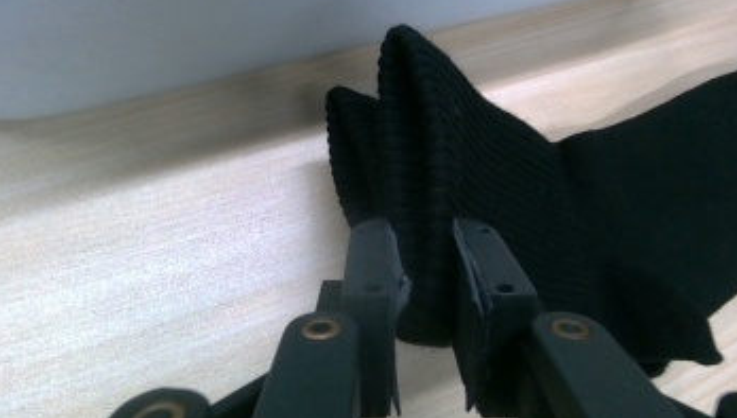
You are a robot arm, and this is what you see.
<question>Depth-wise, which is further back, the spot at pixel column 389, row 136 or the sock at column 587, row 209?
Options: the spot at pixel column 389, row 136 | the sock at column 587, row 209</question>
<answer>the sock at column 587, row 209</answer>
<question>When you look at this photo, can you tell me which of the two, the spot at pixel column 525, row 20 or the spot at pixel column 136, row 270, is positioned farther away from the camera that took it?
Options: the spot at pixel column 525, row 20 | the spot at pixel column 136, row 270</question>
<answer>the spot at pixel column 525, row 20</answer>
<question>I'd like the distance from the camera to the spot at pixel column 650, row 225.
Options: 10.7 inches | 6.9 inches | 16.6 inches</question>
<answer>6.9 inches</answer>
